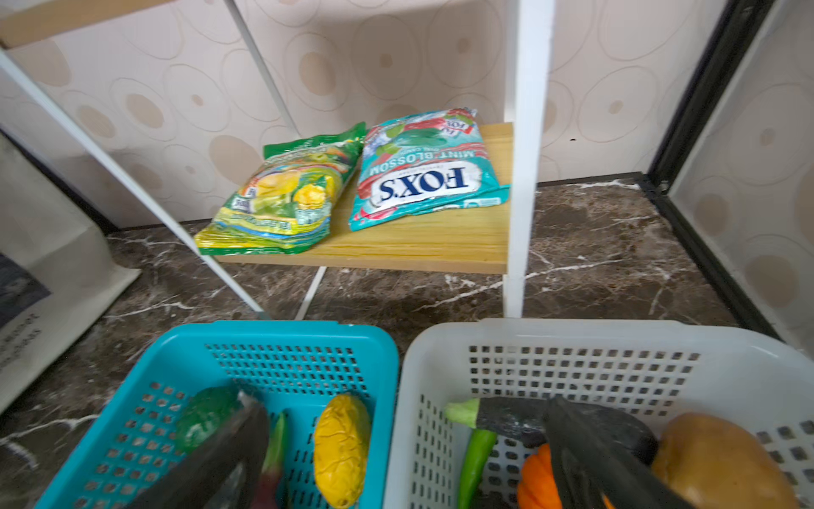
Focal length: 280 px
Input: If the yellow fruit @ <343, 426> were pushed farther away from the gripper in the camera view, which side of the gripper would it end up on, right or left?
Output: left
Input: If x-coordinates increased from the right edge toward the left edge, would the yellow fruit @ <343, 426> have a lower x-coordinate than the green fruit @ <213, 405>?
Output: yes
